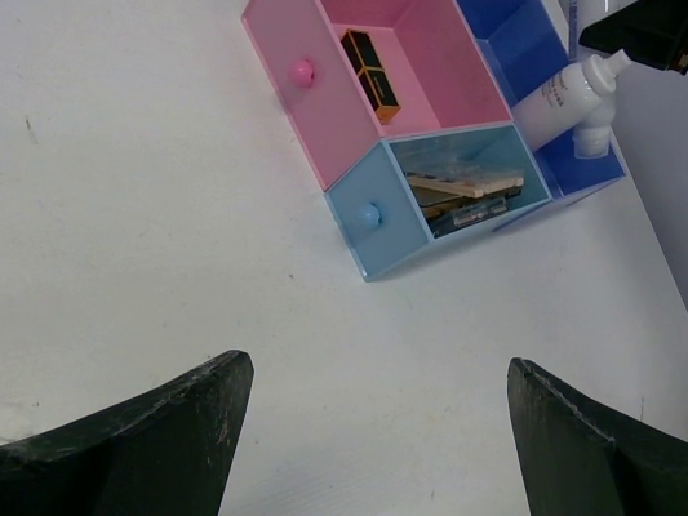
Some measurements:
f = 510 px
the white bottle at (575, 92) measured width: 4.1 centimeters
